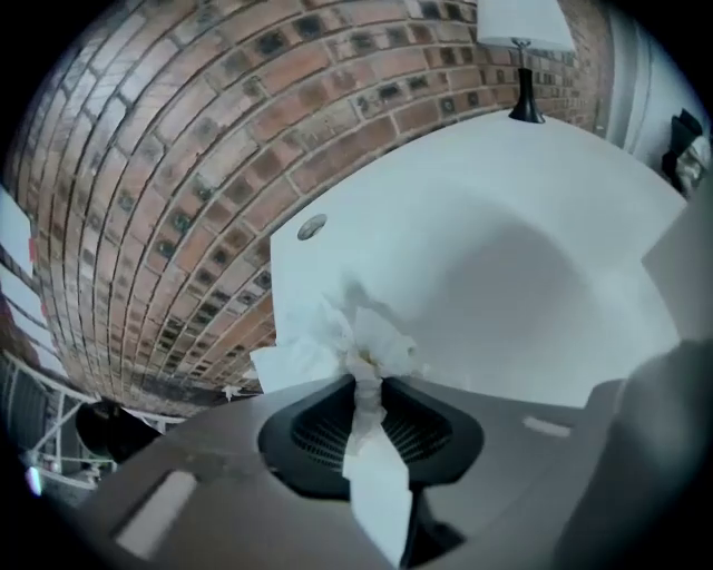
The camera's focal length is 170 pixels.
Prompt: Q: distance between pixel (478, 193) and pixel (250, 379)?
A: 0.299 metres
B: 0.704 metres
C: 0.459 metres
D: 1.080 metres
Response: D

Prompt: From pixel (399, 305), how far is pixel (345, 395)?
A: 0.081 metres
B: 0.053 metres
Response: A

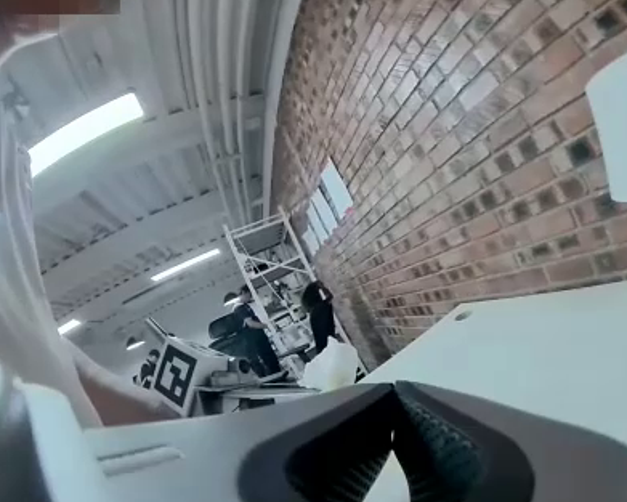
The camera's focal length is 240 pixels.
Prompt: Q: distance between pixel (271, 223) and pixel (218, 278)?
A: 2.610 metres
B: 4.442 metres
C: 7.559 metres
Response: A

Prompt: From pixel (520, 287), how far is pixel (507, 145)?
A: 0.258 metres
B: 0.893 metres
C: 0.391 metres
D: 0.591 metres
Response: C

